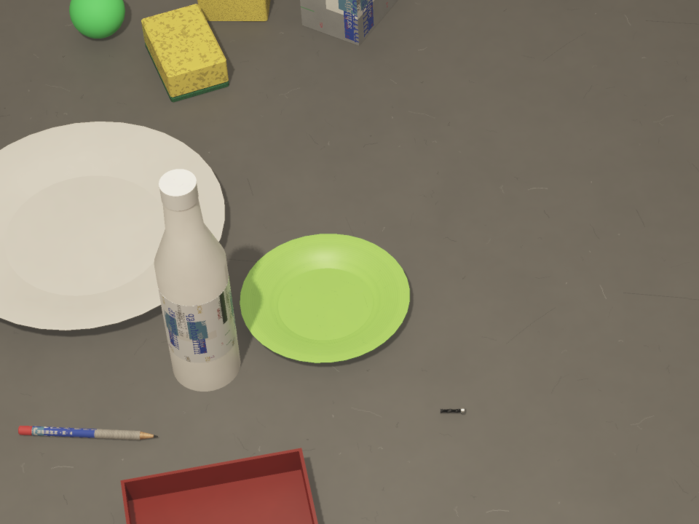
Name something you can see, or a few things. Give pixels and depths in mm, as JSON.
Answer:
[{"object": "plate", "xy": [325, 298], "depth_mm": 1779}, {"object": "pen", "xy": [84, 433], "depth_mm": 1686}]

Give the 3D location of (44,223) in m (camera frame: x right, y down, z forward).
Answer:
(-0.288, -0.037, 1.858)

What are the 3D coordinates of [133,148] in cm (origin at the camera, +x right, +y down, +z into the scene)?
(-20.8, -10.9, 190.4)

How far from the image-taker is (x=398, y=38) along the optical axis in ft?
6.607

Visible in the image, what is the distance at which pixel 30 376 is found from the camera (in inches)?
68.49

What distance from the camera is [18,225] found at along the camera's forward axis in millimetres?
1857

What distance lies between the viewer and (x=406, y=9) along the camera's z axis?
6.701ft

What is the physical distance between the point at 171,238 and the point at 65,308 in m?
0.220

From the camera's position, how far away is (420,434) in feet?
5.503

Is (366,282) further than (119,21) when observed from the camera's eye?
No

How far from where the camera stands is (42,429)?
1.690 meters

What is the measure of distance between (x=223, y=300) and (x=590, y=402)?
32.8 centimetres

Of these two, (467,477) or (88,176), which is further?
(88,176)

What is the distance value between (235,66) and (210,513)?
0.547 m

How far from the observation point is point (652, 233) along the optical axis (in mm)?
1818

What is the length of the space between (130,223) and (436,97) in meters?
0.333

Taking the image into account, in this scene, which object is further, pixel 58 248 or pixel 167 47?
pixel 167 47

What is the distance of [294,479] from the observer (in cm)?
164.9
